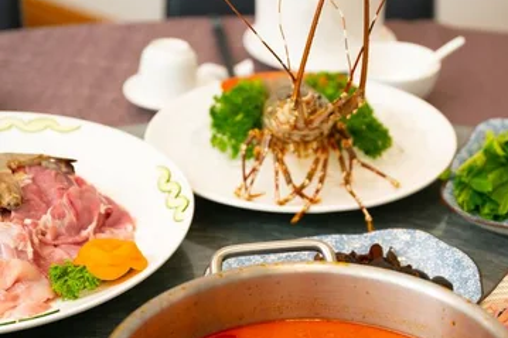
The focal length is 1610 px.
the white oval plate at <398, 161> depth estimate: 1.7 metres
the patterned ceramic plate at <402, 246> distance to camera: 1.5 metres
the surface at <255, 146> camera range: 1.6 metres
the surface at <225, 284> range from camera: 1.3 metres
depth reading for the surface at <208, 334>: 1.3 metres
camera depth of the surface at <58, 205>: 1.5 metres
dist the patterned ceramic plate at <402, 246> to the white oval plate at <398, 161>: 0.2 metres
